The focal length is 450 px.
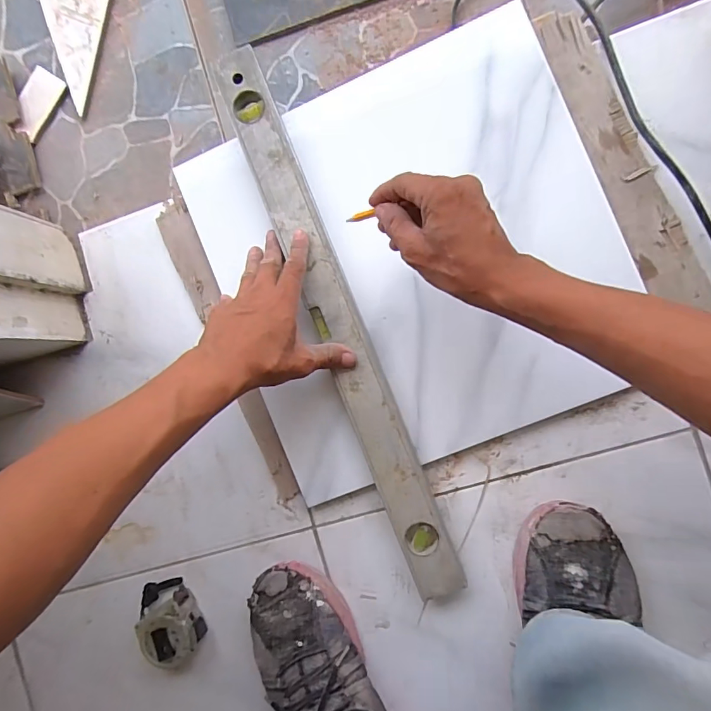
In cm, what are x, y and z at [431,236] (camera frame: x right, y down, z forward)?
(5.5, -8.6, 32.8)

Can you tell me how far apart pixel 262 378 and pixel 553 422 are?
29.9 cm

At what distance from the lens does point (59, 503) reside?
0.800ft

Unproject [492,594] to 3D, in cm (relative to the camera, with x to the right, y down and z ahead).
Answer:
(14.3, 24.9, 47.0)

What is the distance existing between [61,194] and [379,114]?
1.464 feet

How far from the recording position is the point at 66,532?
24.0 cm

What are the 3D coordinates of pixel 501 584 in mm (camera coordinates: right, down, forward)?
(152, 238, 470)

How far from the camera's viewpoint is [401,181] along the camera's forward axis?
349 mm

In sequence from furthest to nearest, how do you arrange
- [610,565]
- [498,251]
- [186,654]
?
[186,654], [610,565], [498,251]

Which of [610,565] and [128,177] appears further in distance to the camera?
[128,177]

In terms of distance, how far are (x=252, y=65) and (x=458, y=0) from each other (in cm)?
27.2

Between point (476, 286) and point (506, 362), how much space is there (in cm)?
15.7

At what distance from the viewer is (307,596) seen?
45.9 centimetres

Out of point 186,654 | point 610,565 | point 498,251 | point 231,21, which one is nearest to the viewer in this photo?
point 498,251

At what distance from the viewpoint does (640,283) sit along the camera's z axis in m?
0.437

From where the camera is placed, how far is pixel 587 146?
1.460 feet

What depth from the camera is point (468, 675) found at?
18.59 inches

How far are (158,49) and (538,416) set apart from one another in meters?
0.660

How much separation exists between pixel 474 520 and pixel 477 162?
36.8 cm

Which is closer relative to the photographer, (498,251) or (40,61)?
(498,251)

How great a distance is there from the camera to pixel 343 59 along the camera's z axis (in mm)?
564

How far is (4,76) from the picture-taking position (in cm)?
60.6
